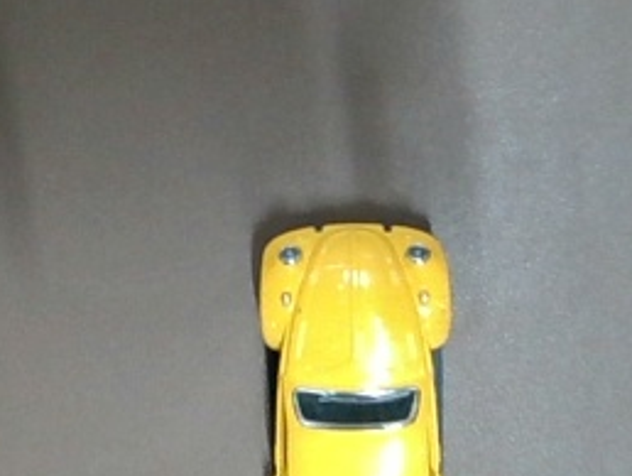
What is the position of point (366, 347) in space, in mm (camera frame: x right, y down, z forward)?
(11, 24, 214)

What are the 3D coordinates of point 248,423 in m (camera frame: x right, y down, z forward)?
(-0.018, 0.048, 0.252)

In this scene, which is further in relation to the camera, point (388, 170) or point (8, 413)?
point (8, 413)

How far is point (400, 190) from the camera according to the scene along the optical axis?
0.765 ft

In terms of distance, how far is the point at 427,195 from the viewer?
233 millimetres

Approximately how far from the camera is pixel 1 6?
0.23m

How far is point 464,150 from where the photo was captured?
0.23 meters

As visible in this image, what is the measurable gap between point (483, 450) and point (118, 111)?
0.13m

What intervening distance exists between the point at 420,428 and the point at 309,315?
37 millimetres

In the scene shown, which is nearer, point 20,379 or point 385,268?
point 385,268

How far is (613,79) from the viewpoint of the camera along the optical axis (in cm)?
22.6

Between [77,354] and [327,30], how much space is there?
106 millimetres

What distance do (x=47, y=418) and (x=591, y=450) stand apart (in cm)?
14.4

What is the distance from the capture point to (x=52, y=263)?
245 millimetres

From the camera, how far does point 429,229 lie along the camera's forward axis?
23.5 centimetres

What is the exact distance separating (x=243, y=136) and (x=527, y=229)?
0.242 ft

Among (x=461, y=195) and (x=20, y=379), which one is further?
(x=20, y=379)

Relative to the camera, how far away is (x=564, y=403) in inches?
9.73

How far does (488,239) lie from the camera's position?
0.773 ft

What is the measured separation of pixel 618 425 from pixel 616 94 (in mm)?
86

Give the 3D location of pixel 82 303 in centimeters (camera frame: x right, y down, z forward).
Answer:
(-6.1, 1.7, 24.7)
